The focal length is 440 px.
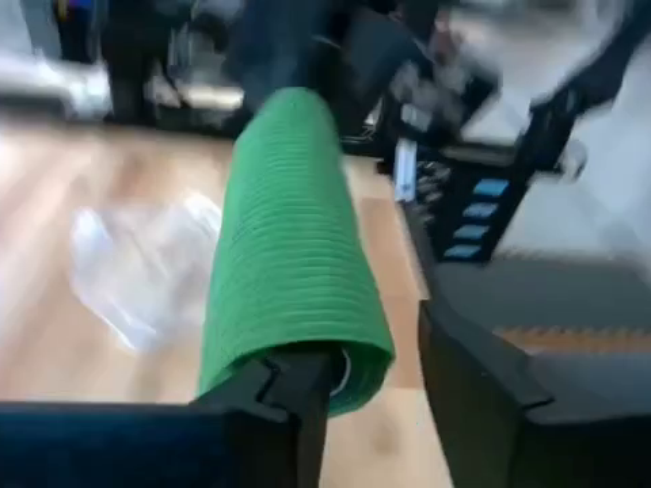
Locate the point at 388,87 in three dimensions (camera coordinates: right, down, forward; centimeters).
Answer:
(3.0, -7.5, 21.1)

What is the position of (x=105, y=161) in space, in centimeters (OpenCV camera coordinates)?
(-27.1, -10.1, 54.1)

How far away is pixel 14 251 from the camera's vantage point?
0.406 metres

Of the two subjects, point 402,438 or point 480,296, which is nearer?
point 402,438

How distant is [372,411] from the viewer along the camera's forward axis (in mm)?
330

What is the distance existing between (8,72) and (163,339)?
0.563 metres

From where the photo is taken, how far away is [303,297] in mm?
95

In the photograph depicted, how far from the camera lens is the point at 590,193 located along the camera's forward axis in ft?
7.365

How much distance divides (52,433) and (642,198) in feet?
9.274

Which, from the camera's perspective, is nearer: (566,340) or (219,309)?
(219,309)

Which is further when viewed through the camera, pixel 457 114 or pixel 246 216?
pixel 457 114

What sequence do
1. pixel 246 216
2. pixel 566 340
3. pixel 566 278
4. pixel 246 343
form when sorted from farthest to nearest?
pixel 566 278
pixel 566 340
pixel 246 216
pixel 246 343

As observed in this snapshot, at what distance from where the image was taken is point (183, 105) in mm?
639

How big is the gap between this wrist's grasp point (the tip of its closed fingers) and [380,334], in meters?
0.013

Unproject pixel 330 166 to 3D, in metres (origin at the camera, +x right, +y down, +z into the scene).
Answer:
(0.002, -0.025, 0.143)

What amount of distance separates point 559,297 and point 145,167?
1.501m

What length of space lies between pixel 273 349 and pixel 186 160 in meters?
0.532

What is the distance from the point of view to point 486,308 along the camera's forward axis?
57.86 inches

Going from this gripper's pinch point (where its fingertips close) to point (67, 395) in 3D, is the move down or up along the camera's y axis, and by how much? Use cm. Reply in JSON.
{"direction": "down", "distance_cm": 8.7}

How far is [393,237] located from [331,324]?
421 millimetres

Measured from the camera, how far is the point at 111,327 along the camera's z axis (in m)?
0.358

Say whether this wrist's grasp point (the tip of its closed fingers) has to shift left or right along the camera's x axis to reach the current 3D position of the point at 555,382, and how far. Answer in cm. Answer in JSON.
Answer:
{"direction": "right", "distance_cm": 2.3}

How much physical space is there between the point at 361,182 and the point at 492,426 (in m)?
0.532

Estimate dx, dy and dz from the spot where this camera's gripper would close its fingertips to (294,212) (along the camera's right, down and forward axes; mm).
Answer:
(-20, -28, 9)

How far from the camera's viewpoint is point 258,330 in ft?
0.296

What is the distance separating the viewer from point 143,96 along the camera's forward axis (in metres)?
0.597

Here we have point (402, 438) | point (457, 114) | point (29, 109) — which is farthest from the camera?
point (29, 109)
